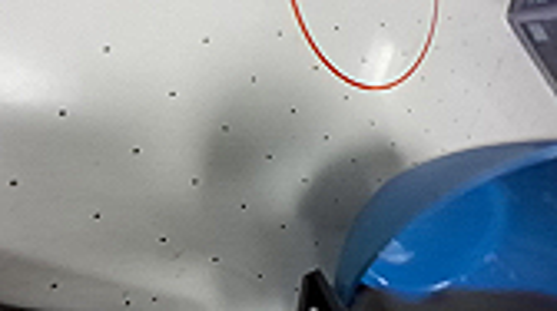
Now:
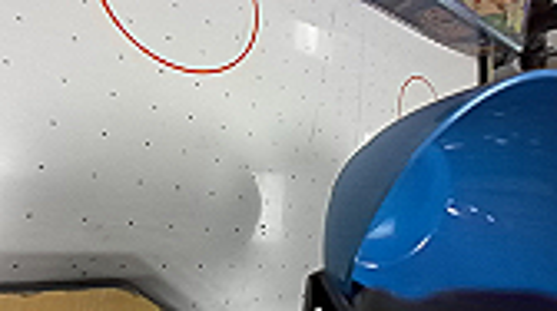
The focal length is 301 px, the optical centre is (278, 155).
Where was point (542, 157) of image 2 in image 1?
out of view
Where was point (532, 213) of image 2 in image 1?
out of view
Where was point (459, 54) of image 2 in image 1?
out of view
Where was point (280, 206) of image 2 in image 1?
hidden
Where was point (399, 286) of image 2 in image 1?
out of view
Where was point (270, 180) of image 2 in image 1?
hidden
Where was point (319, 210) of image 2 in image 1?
hidden
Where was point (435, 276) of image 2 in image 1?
out of view
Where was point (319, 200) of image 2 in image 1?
hidden
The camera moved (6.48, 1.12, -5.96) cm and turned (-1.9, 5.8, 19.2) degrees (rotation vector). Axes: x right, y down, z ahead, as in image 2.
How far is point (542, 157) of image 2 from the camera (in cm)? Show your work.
Same point in image 1: out of view, so can't triangulate
Depth ≈ 15.9 cm
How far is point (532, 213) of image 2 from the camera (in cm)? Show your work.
Same point in image 1: out of view, so can't triangulate
Depth ≈ 17.3 cm
